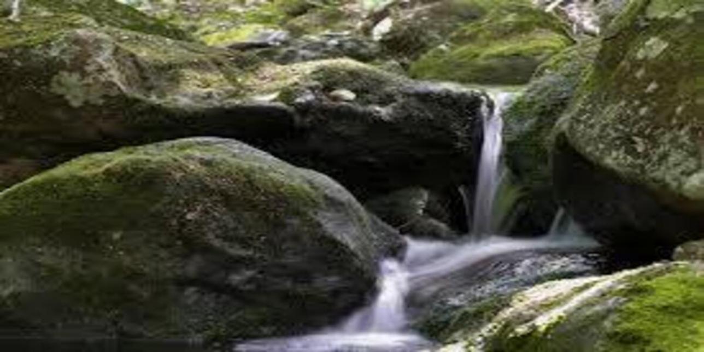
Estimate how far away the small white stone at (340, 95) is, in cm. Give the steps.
Opposite edges: (328, 94), (356, 95)
True size ≈ 29.8 cm
Size in pixels = √((356 − 328)² + (95 − 94)²) = 28 px
Focal length ≈ 1040 px
Distance = focal length × true size / size in pixels = 1040 × 29.8 / 28 = 1106.9 cm
